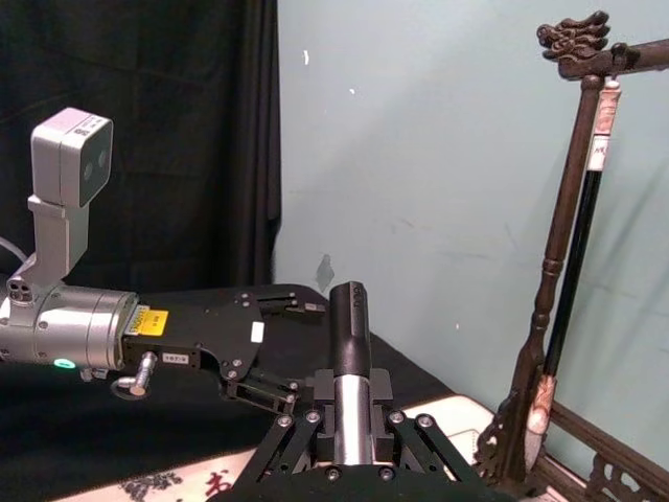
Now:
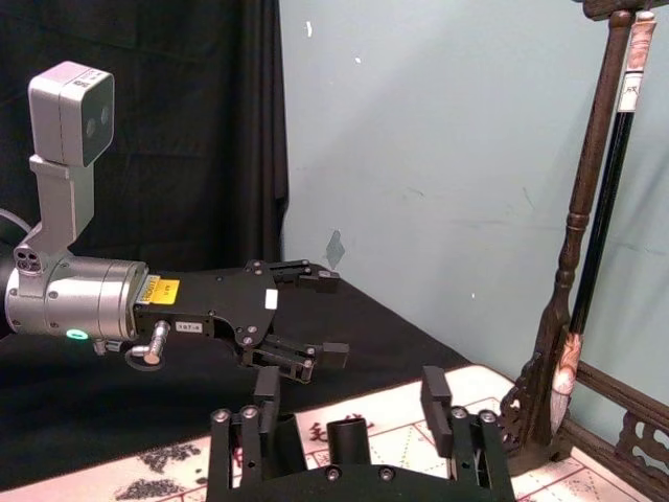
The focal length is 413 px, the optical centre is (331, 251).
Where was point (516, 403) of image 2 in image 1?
[493, 439]
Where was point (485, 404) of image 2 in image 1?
[466, 435]
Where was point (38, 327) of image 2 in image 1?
[26, 356]
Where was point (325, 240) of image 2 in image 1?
[315, 262]
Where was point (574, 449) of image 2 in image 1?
[549, 486]
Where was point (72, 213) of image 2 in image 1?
[66, 250]
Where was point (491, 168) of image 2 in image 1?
[477, 204]
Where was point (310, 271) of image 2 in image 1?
[297, 303]
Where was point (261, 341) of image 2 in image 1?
[246, 375]
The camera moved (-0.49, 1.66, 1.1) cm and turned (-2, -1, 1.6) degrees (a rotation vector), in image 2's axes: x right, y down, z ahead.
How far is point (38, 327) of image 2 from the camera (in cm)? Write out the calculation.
In image 1: (26, 356)
Lens distortion: small
With the camera's turn undone = (26, 356) rotated by (2, 1, -1.6) degrees = (42, 348)
Parallax in y = 348 − 327 = 21 px
Pixels from centre = 348 − 251 = 97 px
Depth = (focal length × move down − pixels from centre × move ahead) / parallax = (413 × 1.66 − 97 × 1.1) / 21 = (685.58 − 106.7) / 21 = 578.88 / 21 = 27.6 cm
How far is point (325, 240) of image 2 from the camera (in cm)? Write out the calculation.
In image 1: (315, 262)
Lens distortion: small
With the camera's turn undone = (315, 262) rotated by (2, 1, -1.6) degrees = (322, 248)
Parallax in y = 248 − 240 = 8 px, too small to triangulate
Depth by eye ≈ 83.5 cm
